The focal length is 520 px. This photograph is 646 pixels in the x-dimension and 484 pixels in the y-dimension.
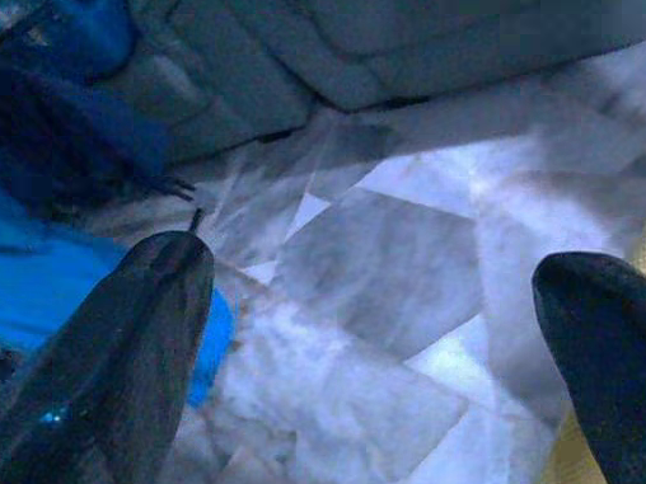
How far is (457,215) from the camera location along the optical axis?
994 millimetres

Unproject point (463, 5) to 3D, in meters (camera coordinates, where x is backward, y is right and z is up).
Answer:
(-0.881, 0.245, 0.413)

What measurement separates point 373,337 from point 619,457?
2.978 feet

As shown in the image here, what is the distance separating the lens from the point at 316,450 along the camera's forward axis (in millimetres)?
925

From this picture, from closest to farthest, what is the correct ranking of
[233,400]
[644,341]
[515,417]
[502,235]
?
[644,341]
[515,417]
[502,235]
[233,400]

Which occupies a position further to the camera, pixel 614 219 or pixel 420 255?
pixel 420 255

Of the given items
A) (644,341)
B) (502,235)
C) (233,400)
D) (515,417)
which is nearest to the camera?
(644,341)

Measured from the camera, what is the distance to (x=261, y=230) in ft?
4.260

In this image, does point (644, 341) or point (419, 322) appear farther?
point (419, 322)

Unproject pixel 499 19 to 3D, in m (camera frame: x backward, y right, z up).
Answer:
(-0.900, 0.315, 0.398)

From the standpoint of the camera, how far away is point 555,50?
947 mm

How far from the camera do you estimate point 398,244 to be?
103.8 cm

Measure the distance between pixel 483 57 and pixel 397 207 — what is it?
343mm

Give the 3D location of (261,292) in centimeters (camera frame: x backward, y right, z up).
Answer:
(-119.1, -14.2, -11.7)

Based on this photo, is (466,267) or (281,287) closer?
(466,267)

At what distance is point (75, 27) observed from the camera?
111.0 centimetres

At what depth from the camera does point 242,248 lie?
1.307m

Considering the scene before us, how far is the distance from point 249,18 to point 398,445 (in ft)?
2.883

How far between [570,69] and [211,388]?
1006mm

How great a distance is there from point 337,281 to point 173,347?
1006 mm

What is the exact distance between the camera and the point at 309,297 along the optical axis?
3.616ft

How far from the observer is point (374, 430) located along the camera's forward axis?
0.881m

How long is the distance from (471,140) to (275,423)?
698 mm
